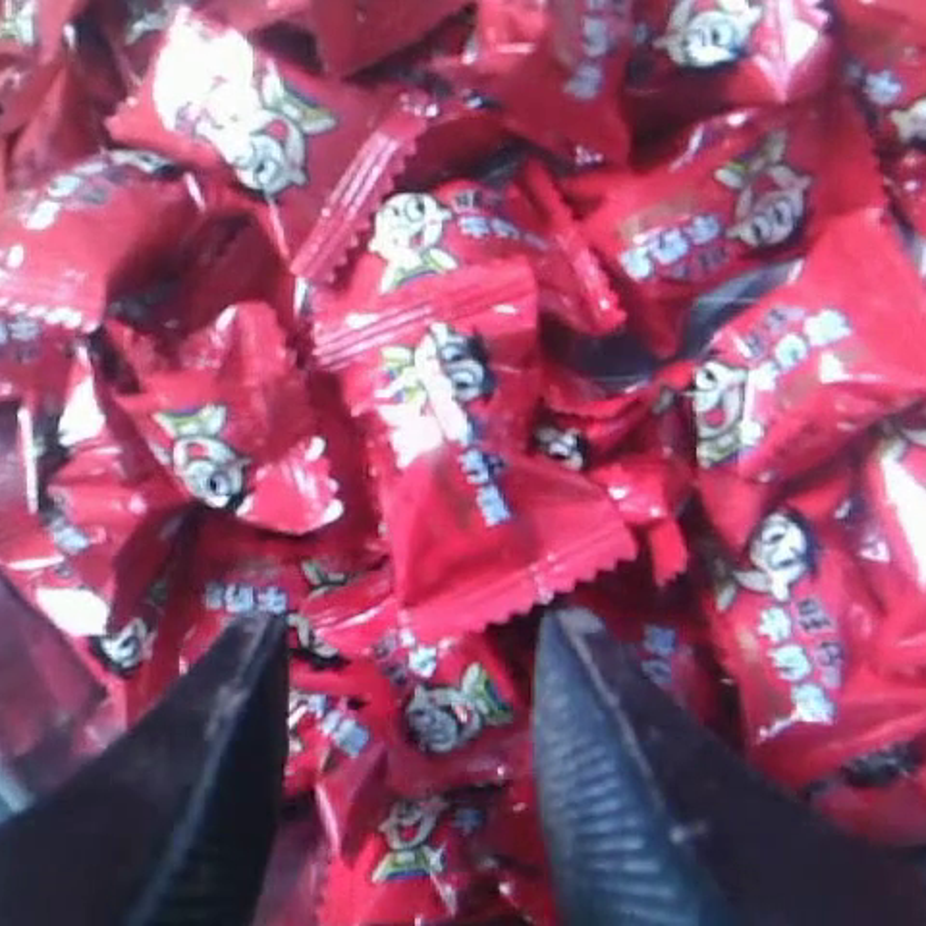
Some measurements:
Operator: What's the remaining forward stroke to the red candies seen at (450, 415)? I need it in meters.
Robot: About 0.008 m.
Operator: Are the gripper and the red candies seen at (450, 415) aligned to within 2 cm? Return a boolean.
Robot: false
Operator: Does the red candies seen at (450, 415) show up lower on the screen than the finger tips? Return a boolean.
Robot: False.
